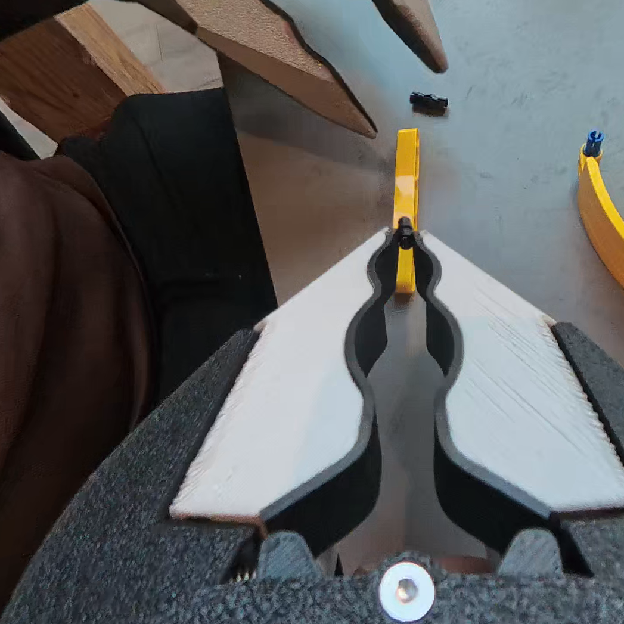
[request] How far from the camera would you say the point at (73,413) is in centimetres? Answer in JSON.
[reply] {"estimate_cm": 27.2}
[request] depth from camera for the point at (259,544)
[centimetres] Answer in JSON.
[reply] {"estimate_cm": 6.6}
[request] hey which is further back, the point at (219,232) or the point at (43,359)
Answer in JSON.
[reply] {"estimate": "point at (219,232)"}
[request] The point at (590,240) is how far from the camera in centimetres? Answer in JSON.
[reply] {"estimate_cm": 15.2}
